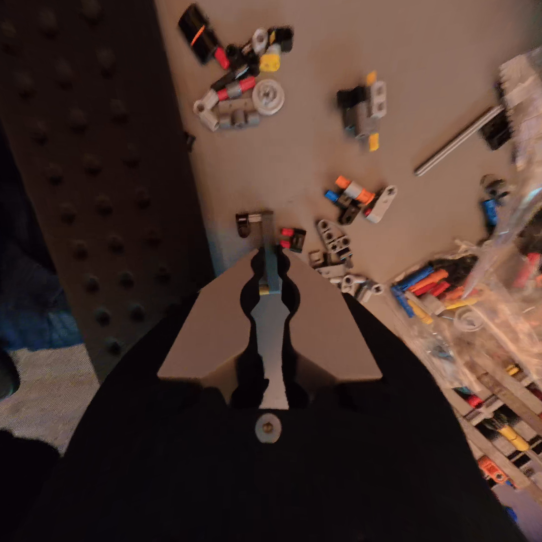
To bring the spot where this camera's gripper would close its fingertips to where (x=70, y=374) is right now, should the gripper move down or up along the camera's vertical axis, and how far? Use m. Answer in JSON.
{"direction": "down", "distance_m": 0.466}

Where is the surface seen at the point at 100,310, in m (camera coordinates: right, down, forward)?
(-0.110, 0.025, 0.147)

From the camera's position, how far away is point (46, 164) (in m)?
0.129

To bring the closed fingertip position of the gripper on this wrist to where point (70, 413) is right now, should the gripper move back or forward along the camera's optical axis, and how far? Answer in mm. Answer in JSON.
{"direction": "forward", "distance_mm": 875}

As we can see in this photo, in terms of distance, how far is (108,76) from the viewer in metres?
0.117

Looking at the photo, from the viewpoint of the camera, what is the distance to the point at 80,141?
0.410 feet

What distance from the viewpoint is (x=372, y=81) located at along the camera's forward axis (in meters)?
0.125

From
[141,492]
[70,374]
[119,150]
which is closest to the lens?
[141,492]

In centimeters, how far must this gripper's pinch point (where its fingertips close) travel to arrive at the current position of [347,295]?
7.1

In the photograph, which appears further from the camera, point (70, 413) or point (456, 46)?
point (70, 413)

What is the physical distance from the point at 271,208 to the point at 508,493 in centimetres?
30.6

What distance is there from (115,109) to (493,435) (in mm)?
301

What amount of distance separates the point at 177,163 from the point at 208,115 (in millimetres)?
34

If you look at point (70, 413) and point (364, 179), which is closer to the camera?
point (364, 179)

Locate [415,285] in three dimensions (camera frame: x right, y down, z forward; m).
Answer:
(0.099, 0.010, 0.156)

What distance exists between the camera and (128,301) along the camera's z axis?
0.143 metres

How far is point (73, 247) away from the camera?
0.455ft

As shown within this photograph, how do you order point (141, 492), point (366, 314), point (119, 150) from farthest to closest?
point (119, 150)
point (366, 314)
point (141, 492)

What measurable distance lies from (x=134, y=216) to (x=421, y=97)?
0.184 meters

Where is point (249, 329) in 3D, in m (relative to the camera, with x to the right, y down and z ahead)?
(-0.007, 0.020, 0.078)

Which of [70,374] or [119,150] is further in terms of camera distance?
[70,374]

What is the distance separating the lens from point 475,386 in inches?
5.82

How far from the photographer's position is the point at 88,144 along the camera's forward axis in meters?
0.125

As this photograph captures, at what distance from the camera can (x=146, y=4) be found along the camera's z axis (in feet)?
0.391

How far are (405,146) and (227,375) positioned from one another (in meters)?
0.164

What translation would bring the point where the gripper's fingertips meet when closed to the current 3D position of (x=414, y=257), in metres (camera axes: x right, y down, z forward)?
(0.098, 0.006, 0.004)

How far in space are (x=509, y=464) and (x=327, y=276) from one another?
165 mm
